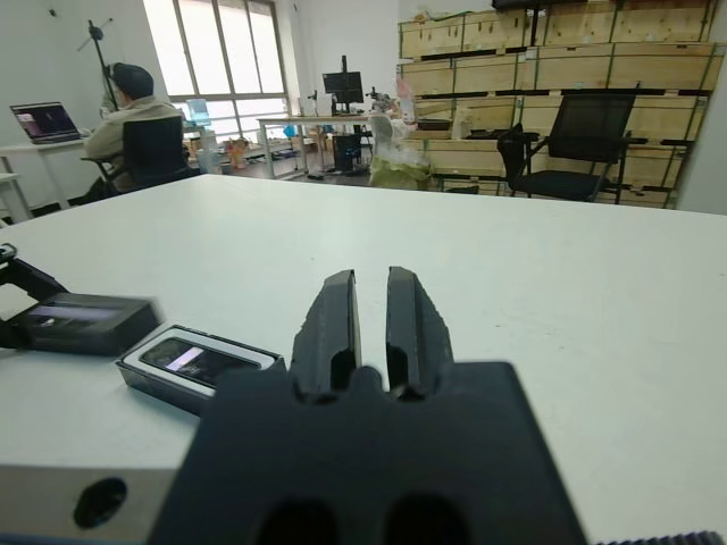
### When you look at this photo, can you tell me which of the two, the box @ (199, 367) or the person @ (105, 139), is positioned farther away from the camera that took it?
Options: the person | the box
the person

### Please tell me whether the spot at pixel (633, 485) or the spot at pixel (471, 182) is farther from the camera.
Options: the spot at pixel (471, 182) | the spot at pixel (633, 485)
the spot at pixel (471, 182)

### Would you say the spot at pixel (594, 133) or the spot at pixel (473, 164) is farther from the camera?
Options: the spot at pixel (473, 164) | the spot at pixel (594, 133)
the spot at pixel (473, 164)

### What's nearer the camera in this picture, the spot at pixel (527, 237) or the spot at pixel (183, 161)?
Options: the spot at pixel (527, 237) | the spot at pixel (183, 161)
the spot at pixel (527, 237)

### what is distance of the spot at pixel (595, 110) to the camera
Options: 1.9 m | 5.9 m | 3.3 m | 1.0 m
1.9 m

